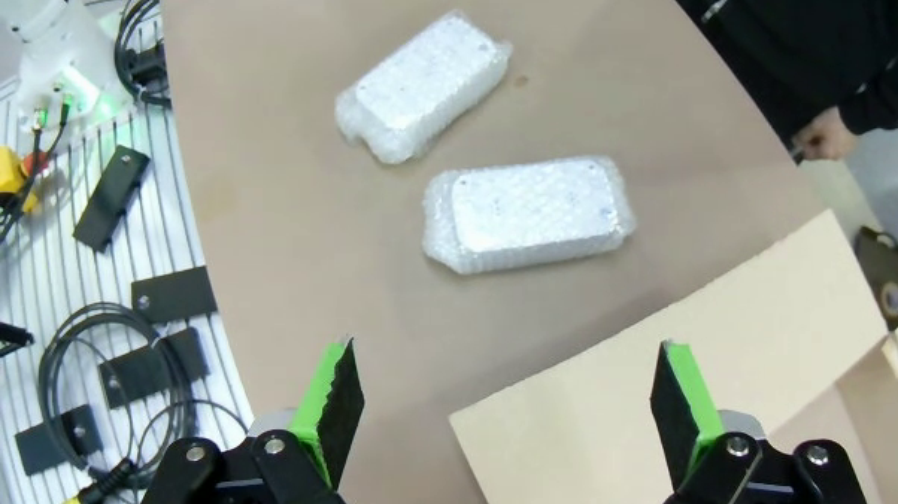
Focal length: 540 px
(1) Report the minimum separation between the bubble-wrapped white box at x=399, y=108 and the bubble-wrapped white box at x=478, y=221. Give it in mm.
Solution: 39 mm
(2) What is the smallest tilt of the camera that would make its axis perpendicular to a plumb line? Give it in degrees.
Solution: 72 degrees
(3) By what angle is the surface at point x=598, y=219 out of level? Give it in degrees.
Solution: 0 degrees
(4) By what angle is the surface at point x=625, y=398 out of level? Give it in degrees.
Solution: 6 degrees
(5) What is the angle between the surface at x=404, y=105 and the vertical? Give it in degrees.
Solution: 88 degrees
